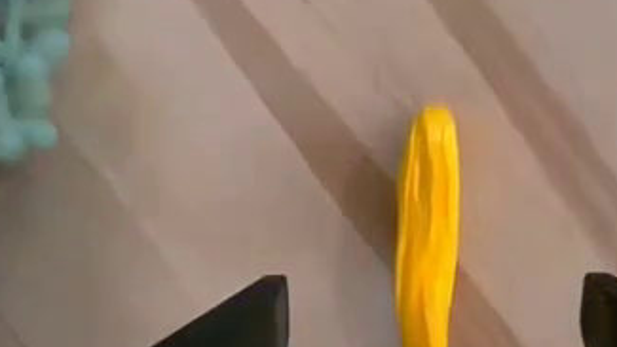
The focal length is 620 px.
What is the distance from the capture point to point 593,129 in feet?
0.439

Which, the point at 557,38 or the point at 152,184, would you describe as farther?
the point at 152,184

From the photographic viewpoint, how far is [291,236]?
15.0 centimetres

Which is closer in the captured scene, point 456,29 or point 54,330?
point 456,29

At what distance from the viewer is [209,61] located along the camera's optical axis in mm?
149

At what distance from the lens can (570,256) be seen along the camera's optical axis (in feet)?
0.451

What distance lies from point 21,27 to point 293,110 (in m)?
0.060

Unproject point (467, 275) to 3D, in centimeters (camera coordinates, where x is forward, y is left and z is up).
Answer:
(14.3, -3.8, -2.4)

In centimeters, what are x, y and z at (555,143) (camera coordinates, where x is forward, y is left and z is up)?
(13.6, -5.7, 0.7)

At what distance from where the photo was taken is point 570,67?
0.133m

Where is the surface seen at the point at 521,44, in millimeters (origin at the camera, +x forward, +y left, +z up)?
(135, -48, 29)

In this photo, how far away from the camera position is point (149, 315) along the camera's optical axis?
160 mm

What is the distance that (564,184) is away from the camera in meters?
0.136

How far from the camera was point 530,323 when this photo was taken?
5.56 inches

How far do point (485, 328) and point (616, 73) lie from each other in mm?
67

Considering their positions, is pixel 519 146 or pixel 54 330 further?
pixel 54 330

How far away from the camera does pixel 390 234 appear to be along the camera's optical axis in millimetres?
145

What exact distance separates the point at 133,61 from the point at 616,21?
111mm

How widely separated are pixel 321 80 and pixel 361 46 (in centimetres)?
1.2

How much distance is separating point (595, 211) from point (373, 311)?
0.058 m
